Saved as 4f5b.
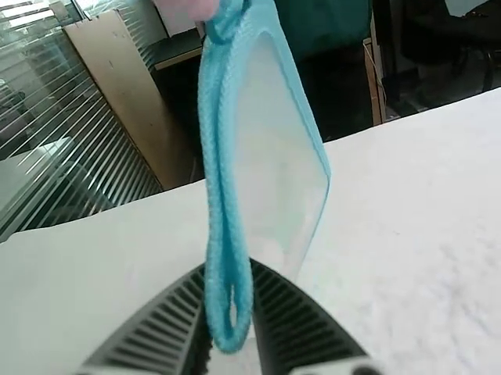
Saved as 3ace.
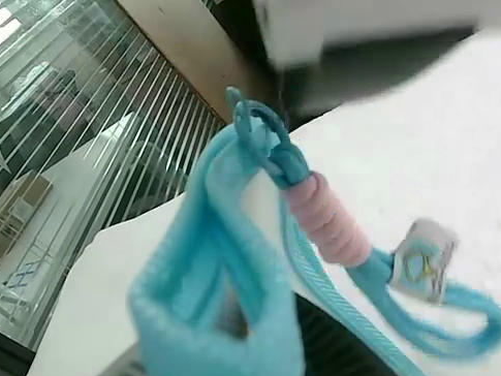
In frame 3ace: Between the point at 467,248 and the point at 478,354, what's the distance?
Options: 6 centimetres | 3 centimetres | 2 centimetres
6 centimetres
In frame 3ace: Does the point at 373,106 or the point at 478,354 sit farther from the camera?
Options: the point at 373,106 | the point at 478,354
the point at 373,106
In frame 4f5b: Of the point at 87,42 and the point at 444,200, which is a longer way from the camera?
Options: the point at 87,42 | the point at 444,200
the point at 87,42
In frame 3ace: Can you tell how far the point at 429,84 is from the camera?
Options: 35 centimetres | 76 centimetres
35 centimetres
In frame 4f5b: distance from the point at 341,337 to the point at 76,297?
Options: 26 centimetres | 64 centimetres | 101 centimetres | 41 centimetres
41 centimetres
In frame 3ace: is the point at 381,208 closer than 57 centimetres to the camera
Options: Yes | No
Yes
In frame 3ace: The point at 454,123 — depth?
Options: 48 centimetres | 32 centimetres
32 centimetres
